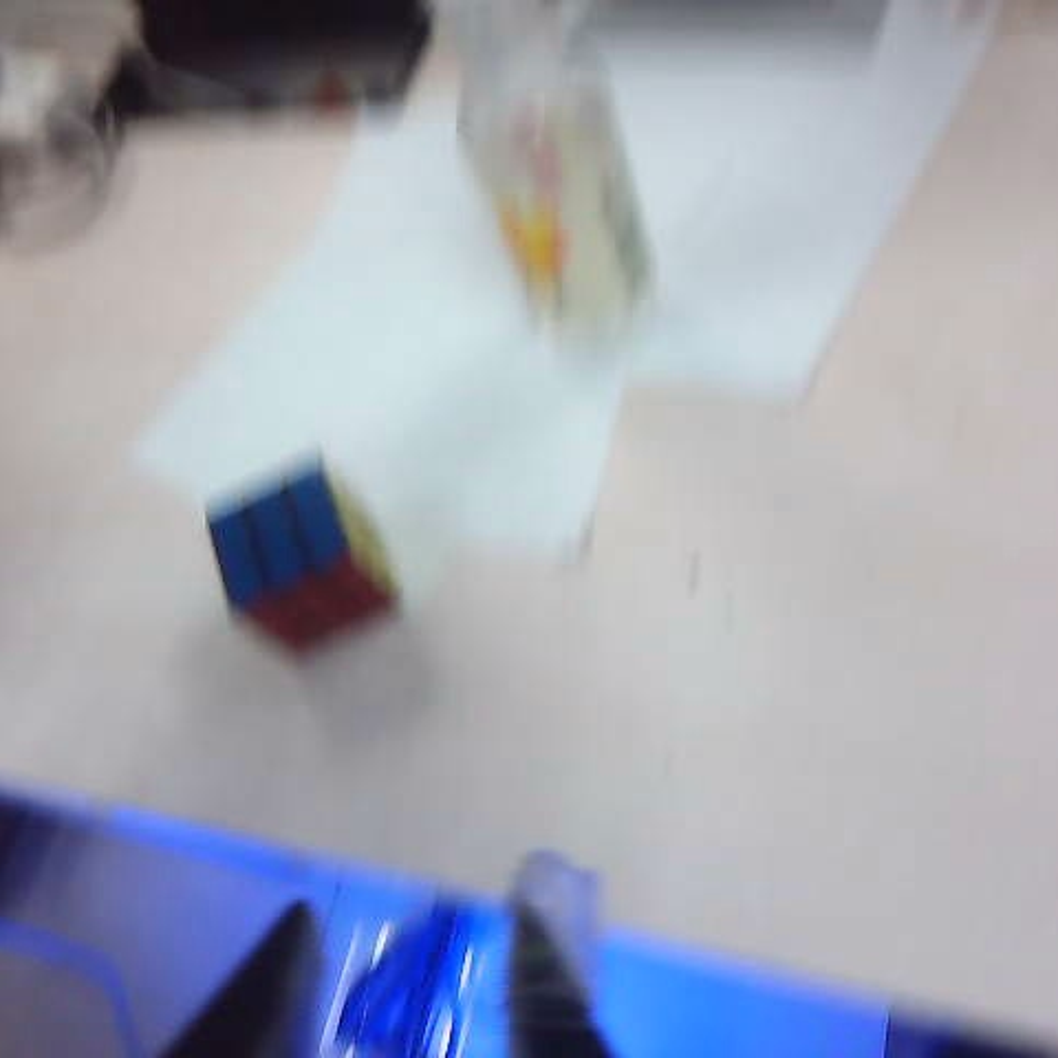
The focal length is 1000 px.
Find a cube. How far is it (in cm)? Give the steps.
Pixel: (303, 563)
Opposite edges: (269, 489), (331, 633)
Span in the image = sqrt((331 - 269)^2 + (633 - 489)^2) = 157 px
Physical span: about 6.8 cm
Distance = focal length * physical span / span in the image = 1000 * 6.8 / 157 = 43.3 cm
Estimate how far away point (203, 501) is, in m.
0.52
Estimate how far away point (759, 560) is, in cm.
41.5
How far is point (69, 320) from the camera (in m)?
0.62
